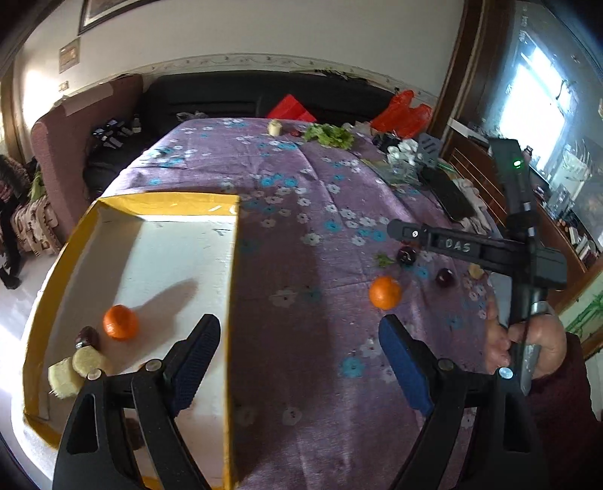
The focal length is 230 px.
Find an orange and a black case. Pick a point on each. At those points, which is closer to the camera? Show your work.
Orange: pixel (384, 292), depth ≈ 23.4 cm
Black case: pixel (449, 198), depth ≈ 42.9 cm
Comparison: 23.4 < 42.9
Closer to the camera: orange
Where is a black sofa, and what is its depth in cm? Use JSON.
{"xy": [245, 98], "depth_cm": 118.0}
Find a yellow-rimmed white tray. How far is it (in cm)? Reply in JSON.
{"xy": [210, 286], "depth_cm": 23.1}
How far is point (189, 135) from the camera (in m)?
0.487
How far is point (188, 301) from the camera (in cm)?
21.4
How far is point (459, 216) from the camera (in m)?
0.403
